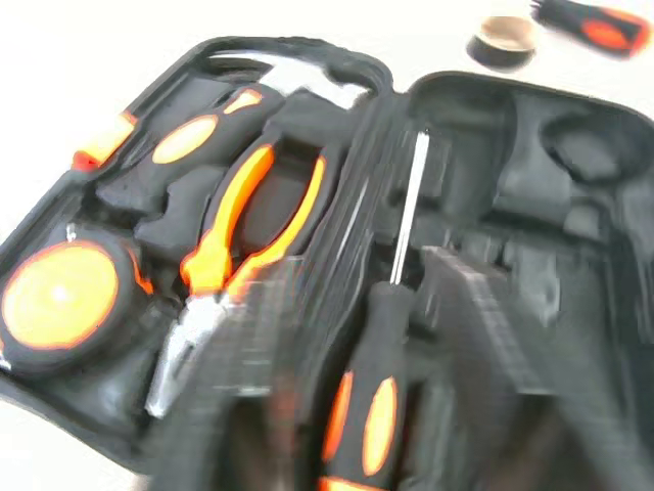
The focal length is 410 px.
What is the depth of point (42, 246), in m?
0.188
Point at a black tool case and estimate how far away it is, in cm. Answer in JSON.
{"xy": [536, 188], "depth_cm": 20.3}
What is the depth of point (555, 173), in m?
0.208
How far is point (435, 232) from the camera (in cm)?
19.2
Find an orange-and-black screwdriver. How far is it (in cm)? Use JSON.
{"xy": [366, 421], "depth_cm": 13.5}
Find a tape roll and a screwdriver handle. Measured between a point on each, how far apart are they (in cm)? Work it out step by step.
Tape roll: at (503, 45), depth ≈ 29.3 cm
Screwdriver handle: at (217, 135), depth ≈ 21.1 cm
Gap across the image ≈ 20.7 cm
Depth gap = 29.3 − 21.1 = 8.2 cm
Total distance = √(gap across the image² + depth gap²) = √(20.7² + 8.2²) = 22.3 cm
